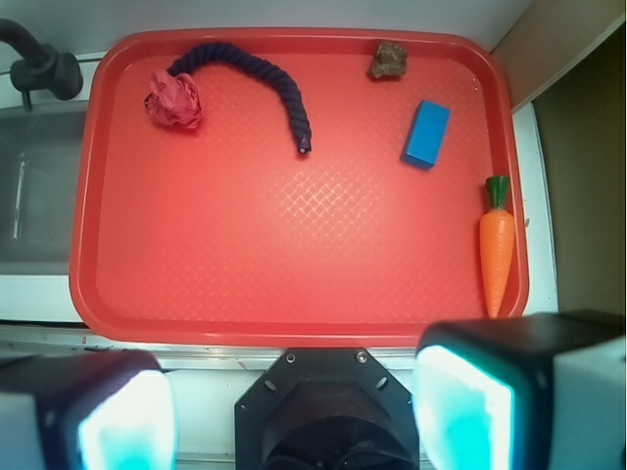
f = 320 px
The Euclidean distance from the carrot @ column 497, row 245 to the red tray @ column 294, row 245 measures 7.5 inches.
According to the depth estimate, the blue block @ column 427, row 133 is 12.2 inches from the camera.
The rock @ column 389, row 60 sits 12.4 inches from the camera.
